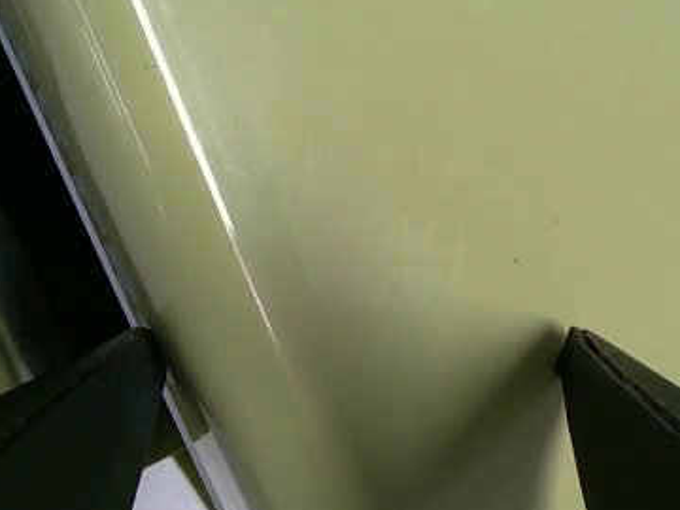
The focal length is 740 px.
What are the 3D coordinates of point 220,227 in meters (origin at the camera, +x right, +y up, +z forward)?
(-0.019, 0.004, 0.119)

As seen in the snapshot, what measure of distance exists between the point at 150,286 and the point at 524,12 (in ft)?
0.28

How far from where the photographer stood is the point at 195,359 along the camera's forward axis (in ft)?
0.41

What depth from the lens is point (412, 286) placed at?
0.433 feet

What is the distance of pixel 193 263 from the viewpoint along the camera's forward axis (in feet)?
0.39

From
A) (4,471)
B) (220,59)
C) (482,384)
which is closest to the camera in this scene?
(4,471)

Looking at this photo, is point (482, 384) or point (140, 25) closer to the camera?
point (140, 25)

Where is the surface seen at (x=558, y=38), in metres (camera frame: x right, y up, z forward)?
(0.042, 0.042, 0.140)

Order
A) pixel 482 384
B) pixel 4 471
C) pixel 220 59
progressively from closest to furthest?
pixel 4 471 < pixel 220 59 < pixel 482 384

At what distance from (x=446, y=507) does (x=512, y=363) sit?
30 millimetres

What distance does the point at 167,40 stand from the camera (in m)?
0.11

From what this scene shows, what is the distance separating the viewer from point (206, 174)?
0.385 feet

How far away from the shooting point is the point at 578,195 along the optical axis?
0.475ft

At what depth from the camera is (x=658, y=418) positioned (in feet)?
0.31

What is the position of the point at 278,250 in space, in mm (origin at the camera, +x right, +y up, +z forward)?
(-10, 1, 122)

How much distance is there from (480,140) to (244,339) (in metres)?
0.06

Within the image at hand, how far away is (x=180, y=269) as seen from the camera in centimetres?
12.1

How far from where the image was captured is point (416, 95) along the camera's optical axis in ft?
0.42

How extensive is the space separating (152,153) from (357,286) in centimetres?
4.0

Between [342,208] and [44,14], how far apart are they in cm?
5.4

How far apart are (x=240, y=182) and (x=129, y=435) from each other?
0.05m

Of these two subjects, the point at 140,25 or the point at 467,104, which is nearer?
the point at 140,25

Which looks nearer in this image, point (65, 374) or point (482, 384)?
point (65, 374)
